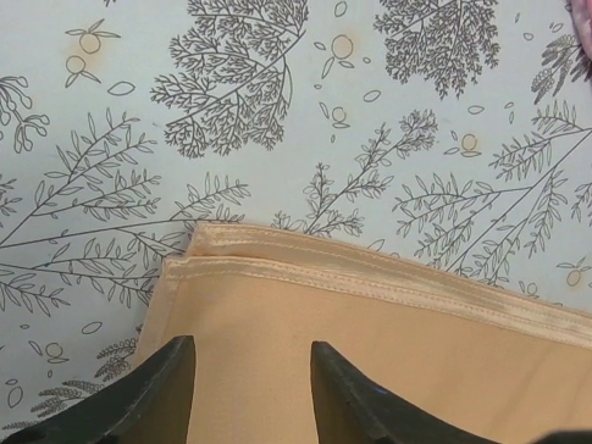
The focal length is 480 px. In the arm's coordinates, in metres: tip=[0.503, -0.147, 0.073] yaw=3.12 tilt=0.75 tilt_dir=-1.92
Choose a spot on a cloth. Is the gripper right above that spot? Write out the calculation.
Cloth: pixel (513, 367)
Where the gripper would land: (217, 314)
Gap right in the image ≈ 0.155 m
Gap up in the image ≈ -0.038 m
Image right, in the arm's axes = (cos(yaw), sin(yaw)) = (cos(3.12), sin(3.12)) = (-1.000, 0.022)
Image up, in the arm's axes = (-sin(yaw), cos(yaw)) = (-0.022, -1.000)
Move = gap right × image right + gap up × image up = 0.155 × (-1.000, 0.022) + (-0.038) × (-0.022, -1.000) = (-0.154, 0.041) m
Goal = tip + move = (0.503, -0.147) + (-0.154, 0.041) = (0.349, -0.106) m
Length of the move = √((-0.154)² + 0.041²) = 0.159 m
Lined up (within 0.02 m)? 0.159 ≥ 0.02, so no
